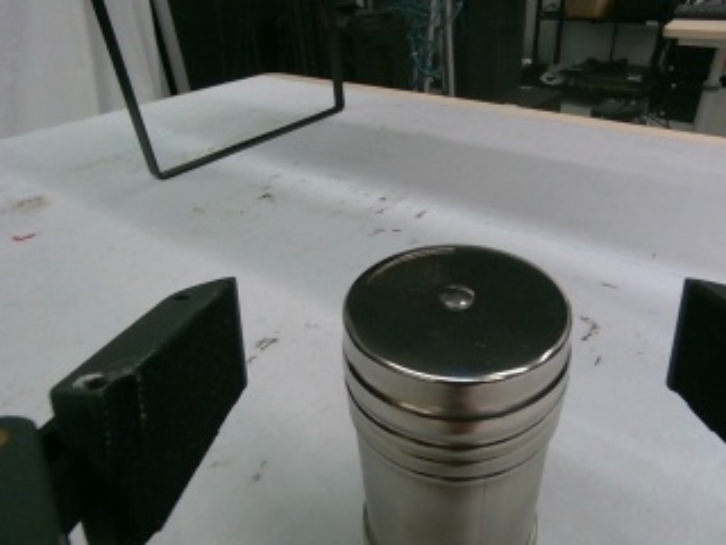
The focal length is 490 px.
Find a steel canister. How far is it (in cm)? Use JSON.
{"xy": [454, 387], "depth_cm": 7.2}
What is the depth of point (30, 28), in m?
1.389
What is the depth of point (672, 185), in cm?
31.3
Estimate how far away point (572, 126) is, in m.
0.419
